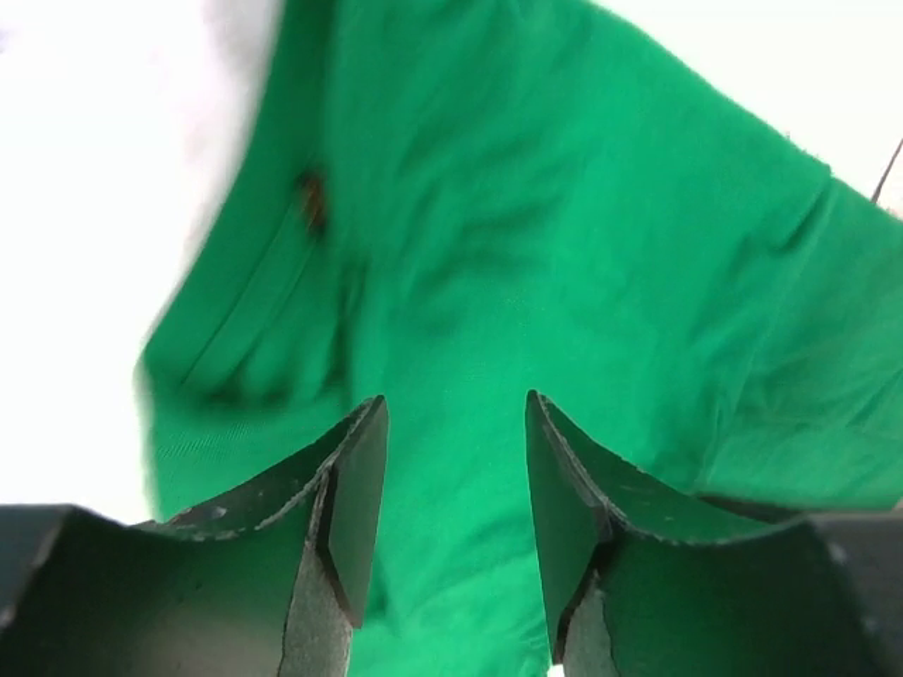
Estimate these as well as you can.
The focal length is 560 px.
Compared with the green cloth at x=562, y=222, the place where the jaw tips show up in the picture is lower.
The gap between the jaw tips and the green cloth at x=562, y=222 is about 0.08 metres.
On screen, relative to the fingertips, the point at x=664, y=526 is lower.
